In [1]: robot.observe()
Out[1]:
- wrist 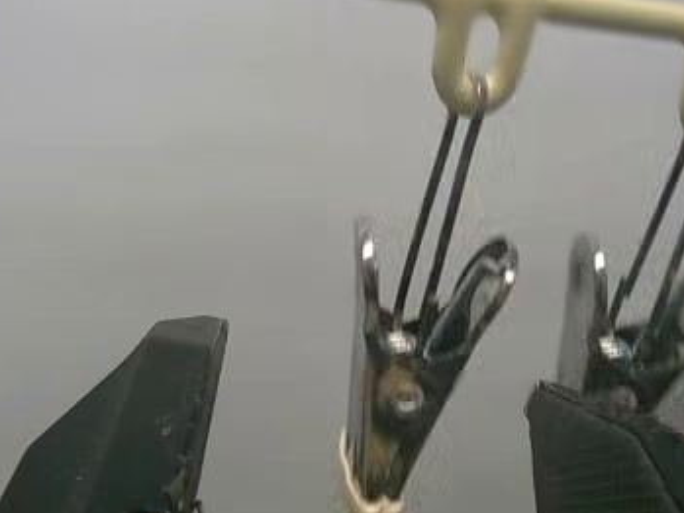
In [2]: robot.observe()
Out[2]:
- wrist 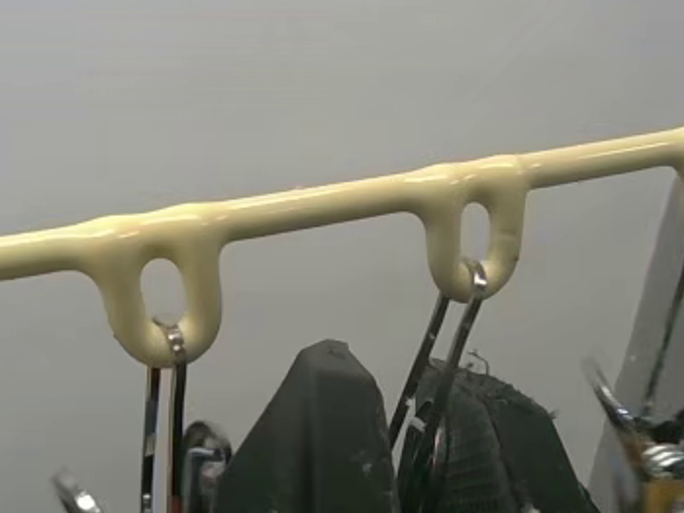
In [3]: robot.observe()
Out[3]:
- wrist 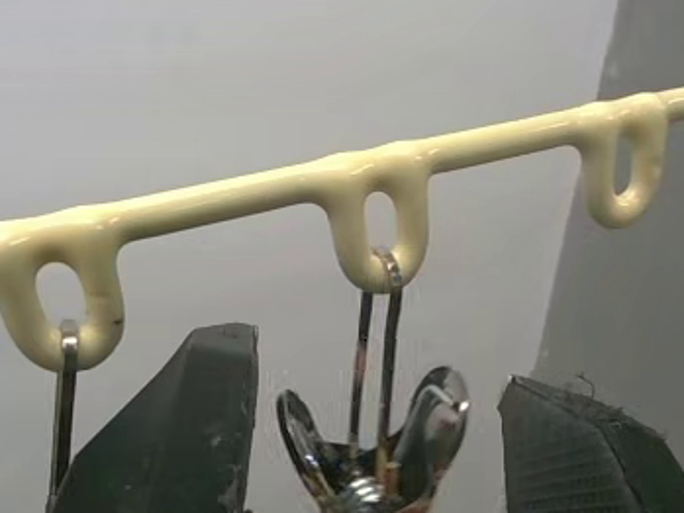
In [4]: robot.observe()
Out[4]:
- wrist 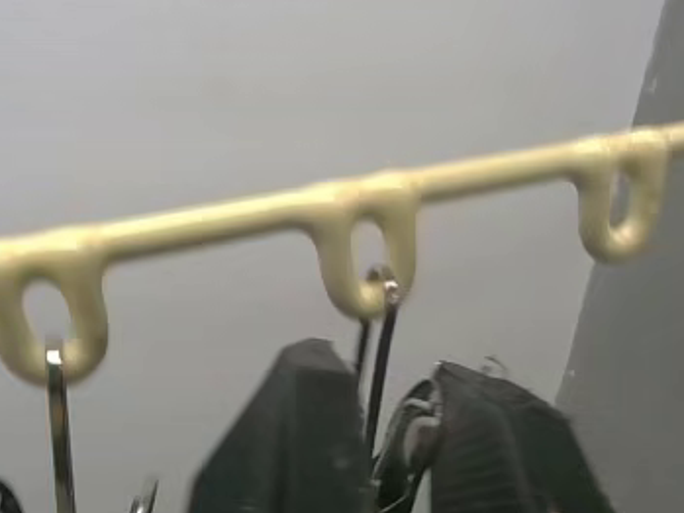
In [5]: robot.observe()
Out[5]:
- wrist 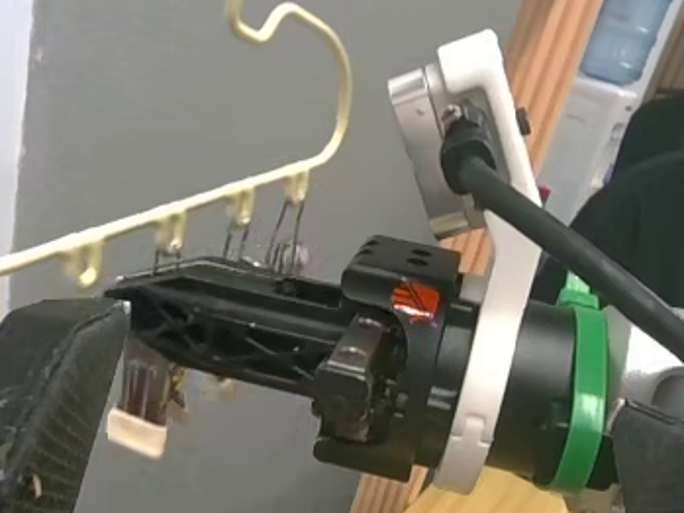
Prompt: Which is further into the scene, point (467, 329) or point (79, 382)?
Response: Point (467, 329)

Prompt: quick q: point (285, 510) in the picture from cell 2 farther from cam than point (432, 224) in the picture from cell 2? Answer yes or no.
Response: No

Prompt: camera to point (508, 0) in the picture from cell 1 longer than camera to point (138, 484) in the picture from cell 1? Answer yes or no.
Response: Yes

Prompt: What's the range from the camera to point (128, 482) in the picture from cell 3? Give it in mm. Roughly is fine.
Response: Around 66 mm

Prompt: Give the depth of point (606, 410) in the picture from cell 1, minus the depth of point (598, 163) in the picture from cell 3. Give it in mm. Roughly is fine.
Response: -66 mm

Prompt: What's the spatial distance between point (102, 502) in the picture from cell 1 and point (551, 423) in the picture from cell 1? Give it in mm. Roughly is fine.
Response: Around 63 mm

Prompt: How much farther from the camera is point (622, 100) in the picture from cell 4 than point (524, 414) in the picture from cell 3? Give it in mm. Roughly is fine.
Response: 806 mm

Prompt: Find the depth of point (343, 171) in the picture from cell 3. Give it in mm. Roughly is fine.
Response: Around 124 mm

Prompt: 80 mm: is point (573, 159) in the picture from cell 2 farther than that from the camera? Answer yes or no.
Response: Yes

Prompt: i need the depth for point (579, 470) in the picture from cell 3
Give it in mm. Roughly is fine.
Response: Around 82 mm

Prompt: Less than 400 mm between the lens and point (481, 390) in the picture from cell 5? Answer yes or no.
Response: Yes

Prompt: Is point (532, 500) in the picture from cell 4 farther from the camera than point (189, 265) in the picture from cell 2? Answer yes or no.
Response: No

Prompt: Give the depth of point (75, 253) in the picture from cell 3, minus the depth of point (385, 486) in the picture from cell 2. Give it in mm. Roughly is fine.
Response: 39 mm

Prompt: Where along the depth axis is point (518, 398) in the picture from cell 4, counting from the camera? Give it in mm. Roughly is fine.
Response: Around 88 mm

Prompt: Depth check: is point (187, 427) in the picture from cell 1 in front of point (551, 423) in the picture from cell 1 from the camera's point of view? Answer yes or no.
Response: Yes

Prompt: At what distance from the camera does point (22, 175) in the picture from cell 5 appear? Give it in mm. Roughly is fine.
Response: Around 994 mm

